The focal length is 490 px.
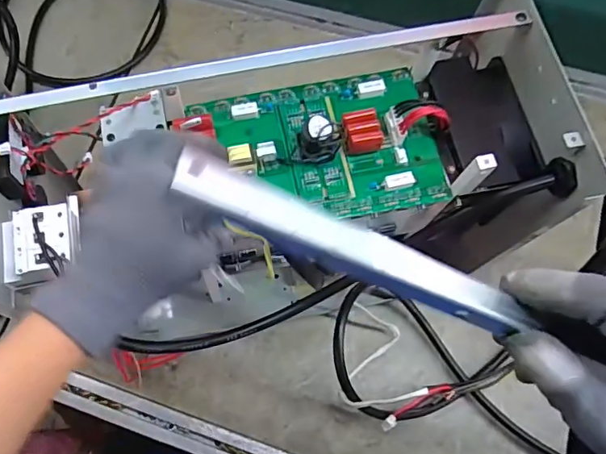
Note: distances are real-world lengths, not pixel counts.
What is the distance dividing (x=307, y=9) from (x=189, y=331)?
0.553m

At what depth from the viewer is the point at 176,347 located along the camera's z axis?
0.417 meters

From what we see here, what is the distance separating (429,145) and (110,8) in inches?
24.32

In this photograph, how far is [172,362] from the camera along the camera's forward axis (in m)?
0.601

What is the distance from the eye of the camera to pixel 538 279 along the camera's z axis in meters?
0.256

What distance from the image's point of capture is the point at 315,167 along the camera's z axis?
16.45 inches

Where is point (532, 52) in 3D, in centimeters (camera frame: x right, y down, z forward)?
(17.9, -13.8, 43.9)

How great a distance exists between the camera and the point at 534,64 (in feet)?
1.440

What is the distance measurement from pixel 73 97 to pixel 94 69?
0.422 m

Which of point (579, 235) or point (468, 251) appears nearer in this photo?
point (468, 251)

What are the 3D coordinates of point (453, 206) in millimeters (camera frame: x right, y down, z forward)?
(123, -16, 443)

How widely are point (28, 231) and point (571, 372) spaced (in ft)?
1.182

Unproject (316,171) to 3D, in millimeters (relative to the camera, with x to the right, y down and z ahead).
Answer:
(8, -45, 417)

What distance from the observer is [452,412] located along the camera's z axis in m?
0.611

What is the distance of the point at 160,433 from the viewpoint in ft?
1.888

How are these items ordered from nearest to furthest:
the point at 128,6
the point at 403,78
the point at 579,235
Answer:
the point at 403,78 < the point at 579,235 < the point at 128,6

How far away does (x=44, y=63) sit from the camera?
2.417ft

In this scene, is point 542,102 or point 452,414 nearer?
point 542,102

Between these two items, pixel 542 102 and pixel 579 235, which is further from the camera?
pixel 579 235

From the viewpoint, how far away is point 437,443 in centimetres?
59.9

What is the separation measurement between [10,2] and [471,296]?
84.2 cm

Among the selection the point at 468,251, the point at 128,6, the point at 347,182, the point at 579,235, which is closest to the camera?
the point at 347,182

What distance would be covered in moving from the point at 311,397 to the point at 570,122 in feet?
1.297
